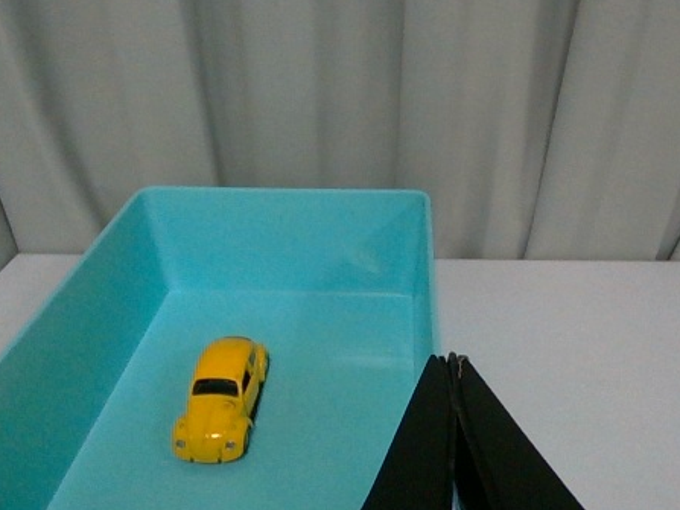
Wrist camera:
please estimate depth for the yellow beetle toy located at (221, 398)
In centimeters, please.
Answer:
It's roughly 39.8cm from the lens.
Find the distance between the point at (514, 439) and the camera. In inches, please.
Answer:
Roughly 3.0in from the viewpoint.
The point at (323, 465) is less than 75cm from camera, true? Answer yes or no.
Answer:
yes
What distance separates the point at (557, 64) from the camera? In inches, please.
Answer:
Approximately 18.9in.
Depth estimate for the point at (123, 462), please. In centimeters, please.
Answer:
Around 40.3cm.
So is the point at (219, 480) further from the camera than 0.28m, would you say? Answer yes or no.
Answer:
yes
